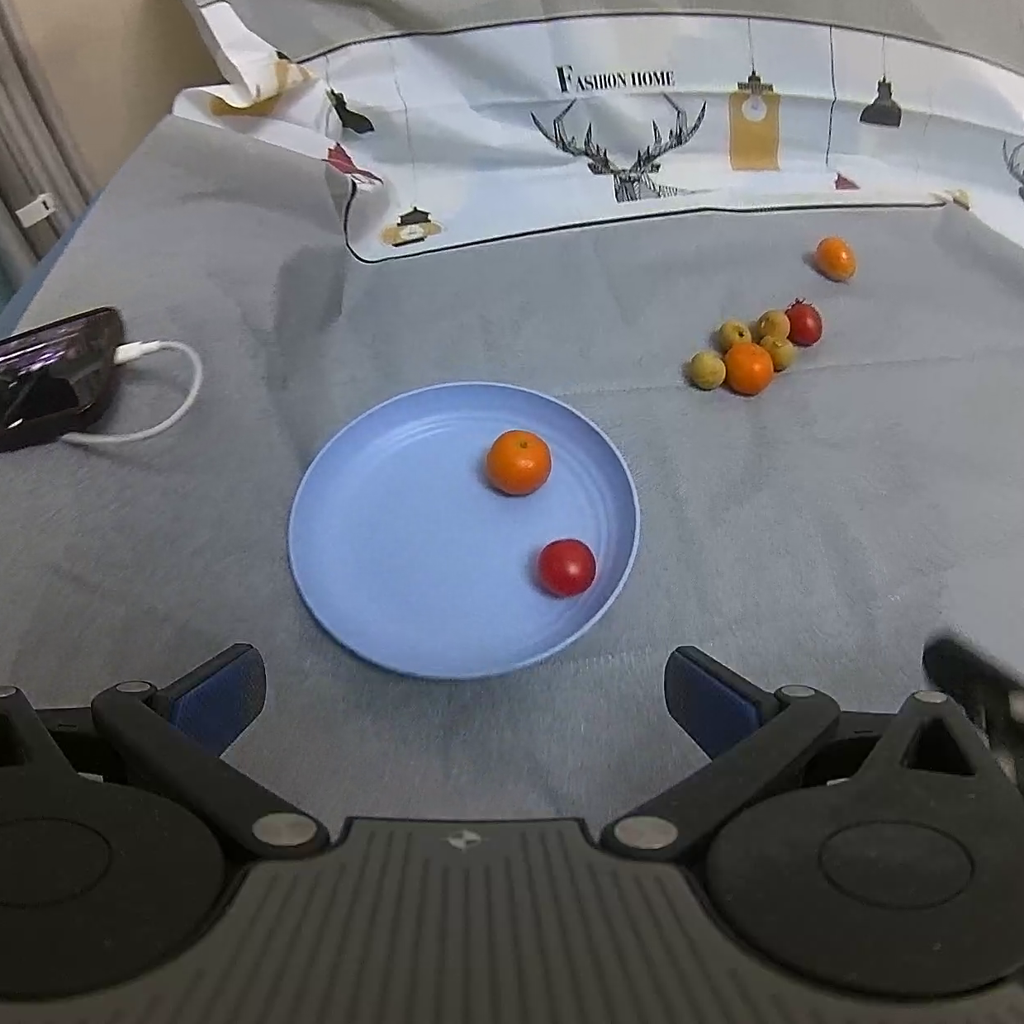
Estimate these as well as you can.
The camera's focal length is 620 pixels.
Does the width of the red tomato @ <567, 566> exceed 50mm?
No.
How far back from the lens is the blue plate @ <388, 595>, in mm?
~332mm.
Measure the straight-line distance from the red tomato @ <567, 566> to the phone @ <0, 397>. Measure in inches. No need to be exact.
~12in.
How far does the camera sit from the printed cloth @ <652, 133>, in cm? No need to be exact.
~54cm.
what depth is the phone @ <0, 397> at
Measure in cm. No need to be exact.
~23cm.
